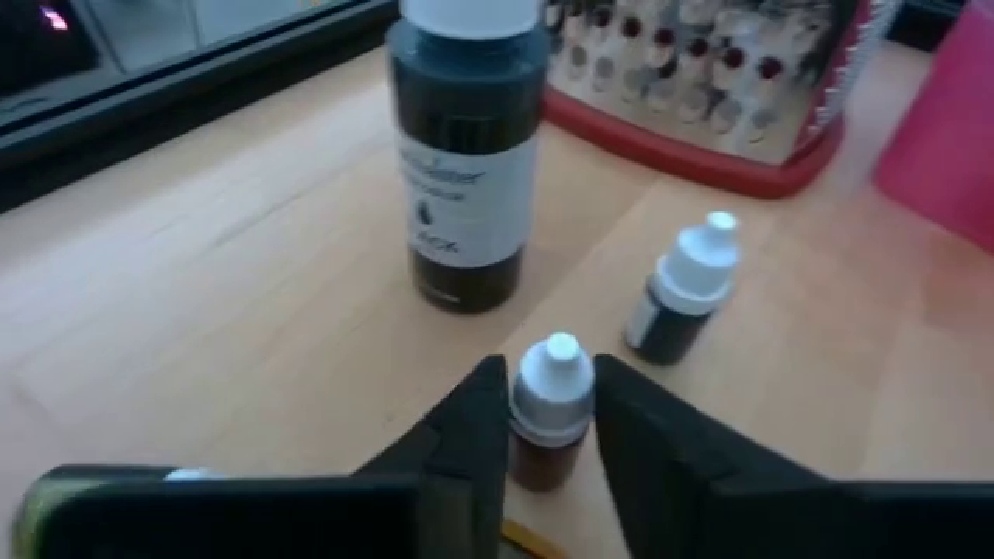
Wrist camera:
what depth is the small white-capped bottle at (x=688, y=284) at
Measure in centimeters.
12.1 cm
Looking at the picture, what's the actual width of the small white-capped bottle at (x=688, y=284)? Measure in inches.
0.7 in
